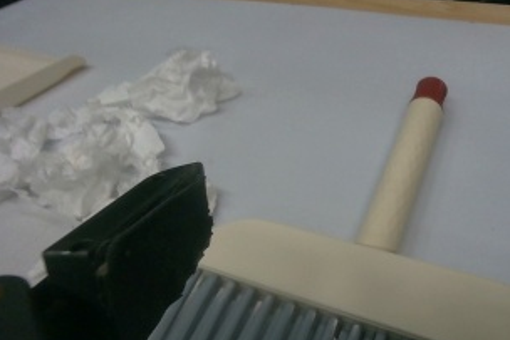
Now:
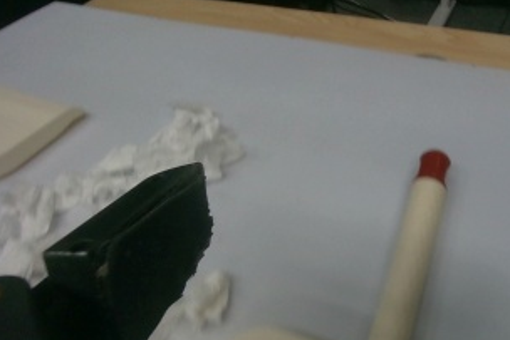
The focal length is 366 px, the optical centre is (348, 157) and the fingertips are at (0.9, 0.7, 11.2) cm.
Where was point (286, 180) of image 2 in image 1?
[280, 112]
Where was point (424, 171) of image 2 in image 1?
[421, 93]
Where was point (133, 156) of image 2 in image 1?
[129, 89]
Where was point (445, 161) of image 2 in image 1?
[442, 87]
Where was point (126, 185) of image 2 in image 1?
[120, 113]
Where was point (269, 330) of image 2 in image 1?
[259, 221]
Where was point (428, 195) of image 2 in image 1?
[425, 111]
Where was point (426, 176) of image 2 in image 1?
[423, 97]
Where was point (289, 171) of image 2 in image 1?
[284, 105]
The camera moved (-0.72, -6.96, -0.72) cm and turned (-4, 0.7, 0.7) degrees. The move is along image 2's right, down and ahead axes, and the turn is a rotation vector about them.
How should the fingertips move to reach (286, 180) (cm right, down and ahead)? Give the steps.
Same point in image 1: (280, 112)
Lens distortion: small
Without the rotation = (280, 112) rotated by (4, -0.7, -0.7) degrees = (274, 87)
Parallax in y = 87 - 180 = -93 px
Pixels from centre = 87 - 157 = -70 px
Depth = (focal length × move down - pixels from centre × move ahead) / parallax = (366 × (-6.96) - (-70) × (-0.72)) / (-93) = (-2547.36 - 50.4) / (-93) = -2597.76 / (-93) = 27.9 cm
Right of the camera = (x - centre x) × depth / focal length = (286 - 348) × 27.9 / 366 = -4.7 cm
Down from the camera = (y - centre y) × depth / focal length = (180 - 157) × 27.9 / 366 = 1.8 cm
From the fingertips = (right, down, depth) - fingertips = (-4.7, 1.8, 27.9) - (0.9, 0.7, 11.2) = (-5.6, 1.1, 16.7) cm
Between the fingers? no
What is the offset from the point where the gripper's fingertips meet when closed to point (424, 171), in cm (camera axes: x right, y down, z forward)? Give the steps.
Same point in image 1: (421, 93)
Lens distortion: small
Without the rotation = (421, 93) rotated by (4, -0.7, -0.7) degrees = (416, 66)
Parallax in y = 66 - 171 = -105 px
Pixels from centre = 66 - 157 = -91 px
Depth = (focal length × move down - pixels from centre × move ahead) / parallax = (366 × (-6.96) - (-91) × (-0.72)) / (-105) = (-2547.36 - 65.52) / (-105) = -2612.88 / (-105) = 24.9 cm
Right of the camera = (x - centre x) × depth / focal length = (424 - 348) × 24.9 / 366 = 5.2 cm
Down from the camera = (y - centre y) × depth / focal length = (171 - 157) × 24.9 / 366 = 1.0 cm
From the fingertips = (right, down, depth) - fingertips = (5.2, 1.0, 24.9) - (0.9, 0.7, 11.2) = (4.3, 0.3, 13.7) cm
Between the fingers? no
